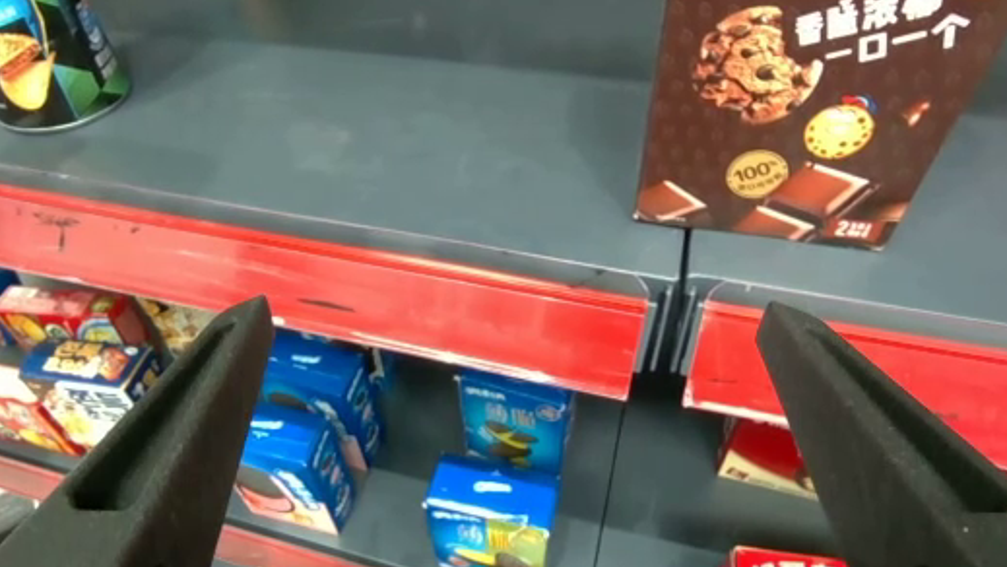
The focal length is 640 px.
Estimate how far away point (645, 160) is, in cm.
22.7
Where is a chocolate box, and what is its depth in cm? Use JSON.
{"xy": [815, 80], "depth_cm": 19.2}
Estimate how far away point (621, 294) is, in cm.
23.7
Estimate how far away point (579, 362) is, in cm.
24.9
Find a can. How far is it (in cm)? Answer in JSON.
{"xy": [26, 35], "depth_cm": 28.6}
